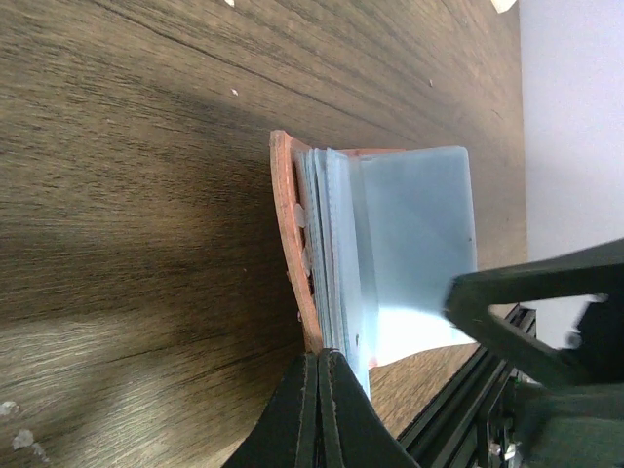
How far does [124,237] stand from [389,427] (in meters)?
0.181

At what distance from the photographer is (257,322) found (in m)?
0.132

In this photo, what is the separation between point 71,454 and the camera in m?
0.084

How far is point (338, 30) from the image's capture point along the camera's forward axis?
17.9cm

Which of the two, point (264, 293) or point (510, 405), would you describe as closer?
point (264, 293)

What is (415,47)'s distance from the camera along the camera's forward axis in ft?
0.841

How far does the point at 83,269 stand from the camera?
0.087 meters

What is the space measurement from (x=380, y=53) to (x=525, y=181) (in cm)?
50.8

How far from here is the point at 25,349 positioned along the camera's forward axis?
7.8 cm

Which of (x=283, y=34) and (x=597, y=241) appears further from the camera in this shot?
(x=597, y=241)

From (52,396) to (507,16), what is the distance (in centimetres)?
66.4

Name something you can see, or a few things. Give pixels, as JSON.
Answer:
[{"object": "card holder", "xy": [409, 245]}]

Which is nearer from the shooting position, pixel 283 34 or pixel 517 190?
pixel 283 34

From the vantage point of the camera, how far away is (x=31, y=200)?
79 millimetres

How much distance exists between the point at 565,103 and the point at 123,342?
29.83 inches

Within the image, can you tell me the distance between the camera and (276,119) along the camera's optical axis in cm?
14.2

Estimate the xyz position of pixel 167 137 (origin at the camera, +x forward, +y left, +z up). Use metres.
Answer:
(0.105, 0.041, 0.028)

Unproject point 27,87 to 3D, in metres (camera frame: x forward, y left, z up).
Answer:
(0.079, 0.061, 0.032)
